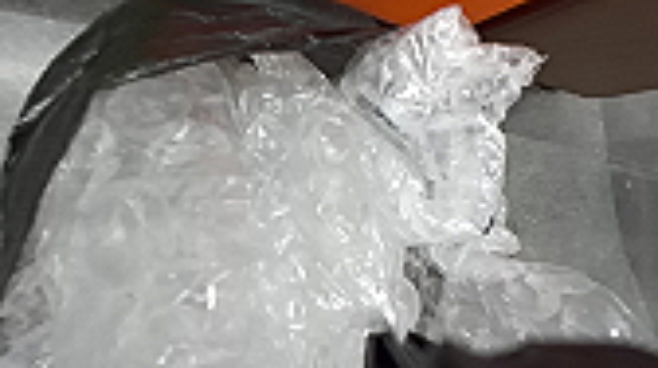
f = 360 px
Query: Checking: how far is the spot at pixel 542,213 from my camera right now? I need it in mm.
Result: 1143 mm
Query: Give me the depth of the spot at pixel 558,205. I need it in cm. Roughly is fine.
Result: 119 cm
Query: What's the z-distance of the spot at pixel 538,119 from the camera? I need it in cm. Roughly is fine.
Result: 116 cm
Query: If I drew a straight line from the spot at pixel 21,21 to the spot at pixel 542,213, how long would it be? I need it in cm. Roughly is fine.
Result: 133 cm
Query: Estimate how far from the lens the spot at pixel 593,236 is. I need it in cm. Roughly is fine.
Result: 131 cm
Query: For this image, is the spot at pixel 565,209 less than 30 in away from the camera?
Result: no
